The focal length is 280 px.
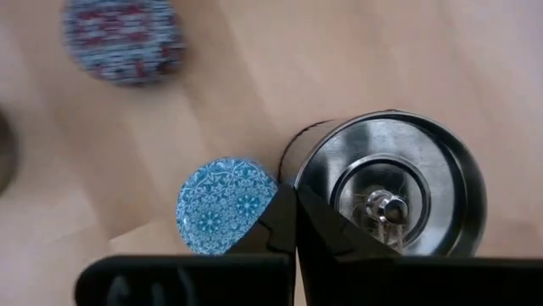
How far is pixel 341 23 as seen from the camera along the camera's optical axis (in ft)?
0.630

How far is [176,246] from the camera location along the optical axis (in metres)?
0.194

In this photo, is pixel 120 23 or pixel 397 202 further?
pixel 120 23

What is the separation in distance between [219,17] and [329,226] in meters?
0.173

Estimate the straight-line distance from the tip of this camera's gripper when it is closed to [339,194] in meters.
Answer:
0.023

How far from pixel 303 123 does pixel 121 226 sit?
0.147 metres

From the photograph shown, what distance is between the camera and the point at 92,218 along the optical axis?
0.193 meters

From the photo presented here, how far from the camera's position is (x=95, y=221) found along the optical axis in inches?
7.60

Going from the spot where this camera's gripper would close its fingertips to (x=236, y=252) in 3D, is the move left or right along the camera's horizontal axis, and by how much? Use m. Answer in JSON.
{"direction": "left", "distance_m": 0.018}

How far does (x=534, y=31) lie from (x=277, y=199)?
233 millimetres

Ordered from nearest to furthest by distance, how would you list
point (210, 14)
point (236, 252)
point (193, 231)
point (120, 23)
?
point (236, 252) < point (193, 231) < point (120, 23) < point (210, 14)

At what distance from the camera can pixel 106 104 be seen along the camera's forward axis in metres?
0.192

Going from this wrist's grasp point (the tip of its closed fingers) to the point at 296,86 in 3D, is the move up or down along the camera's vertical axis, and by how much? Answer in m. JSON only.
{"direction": "up", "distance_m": 0.065}

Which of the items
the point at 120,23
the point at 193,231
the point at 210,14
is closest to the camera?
the point at 193,231

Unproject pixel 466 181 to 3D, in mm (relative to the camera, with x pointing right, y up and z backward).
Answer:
(91, -13, -126)

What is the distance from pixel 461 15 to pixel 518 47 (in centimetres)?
4.6

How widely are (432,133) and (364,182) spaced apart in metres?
0.038

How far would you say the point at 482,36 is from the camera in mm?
192

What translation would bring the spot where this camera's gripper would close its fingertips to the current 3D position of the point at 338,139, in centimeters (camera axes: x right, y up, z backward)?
(2.0, 2.4, -1.2)

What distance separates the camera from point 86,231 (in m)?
0.193

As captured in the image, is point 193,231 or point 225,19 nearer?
point 193,231

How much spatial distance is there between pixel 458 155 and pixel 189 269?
0.433ft

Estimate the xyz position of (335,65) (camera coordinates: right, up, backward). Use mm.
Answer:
(46, 61, -192)

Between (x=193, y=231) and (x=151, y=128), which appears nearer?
(x=193, y=231)

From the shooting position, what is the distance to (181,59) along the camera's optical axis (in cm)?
19.2

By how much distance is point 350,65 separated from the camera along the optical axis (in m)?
0.192

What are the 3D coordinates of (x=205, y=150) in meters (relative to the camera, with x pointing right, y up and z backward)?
(-0.045, 0.001, -0.193)
